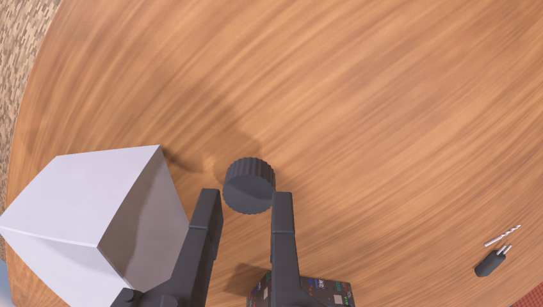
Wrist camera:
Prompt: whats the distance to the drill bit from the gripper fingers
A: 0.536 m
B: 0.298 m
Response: B

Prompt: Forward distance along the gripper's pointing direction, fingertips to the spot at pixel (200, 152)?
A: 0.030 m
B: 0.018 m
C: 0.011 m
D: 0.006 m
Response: A

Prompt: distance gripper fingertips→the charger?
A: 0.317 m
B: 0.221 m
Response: A

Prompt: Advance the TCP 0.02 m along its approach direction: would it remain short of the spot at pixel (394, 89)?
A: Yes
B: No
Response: A

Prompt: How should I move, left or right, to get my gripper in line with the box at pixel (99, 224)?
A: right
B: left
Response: B

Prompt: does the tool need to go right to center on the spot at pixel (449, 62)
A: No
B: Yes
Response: B

